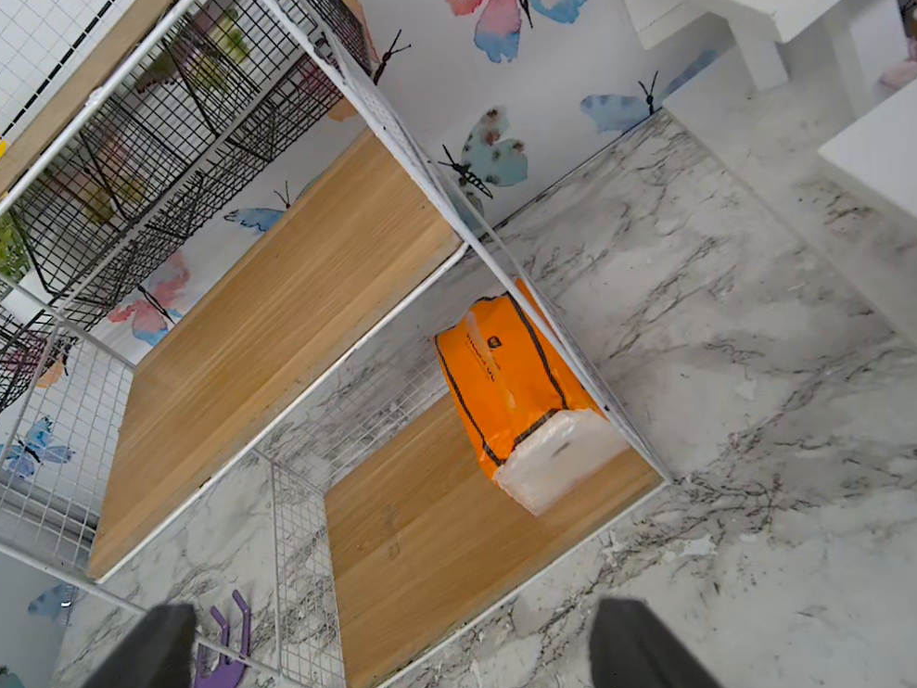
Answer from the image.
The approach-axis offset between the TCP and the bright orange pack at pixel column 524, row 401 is 297 mm.
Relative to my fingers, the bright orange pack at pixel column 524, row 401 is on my right.
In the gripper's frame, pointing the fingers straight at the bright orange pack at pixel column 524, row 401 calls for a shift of 100 mm right and 172 mm down.
